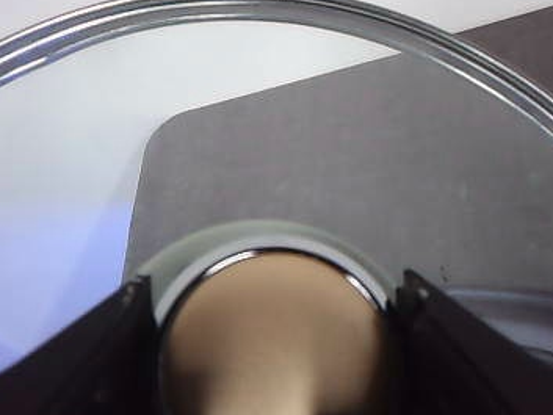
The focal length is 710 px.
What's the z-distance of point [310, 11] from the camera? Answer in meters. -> 0.181 meters
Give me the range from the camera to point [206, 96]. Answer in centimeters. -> 79.2 centimeters
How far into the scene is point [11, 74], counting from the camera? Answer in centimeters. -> 17.2 centimeters
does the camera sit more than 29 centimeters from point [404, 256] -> yes
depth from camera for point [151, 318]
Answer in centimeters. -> 12.3 centimeters
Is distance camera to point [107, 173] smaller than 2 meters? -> yes
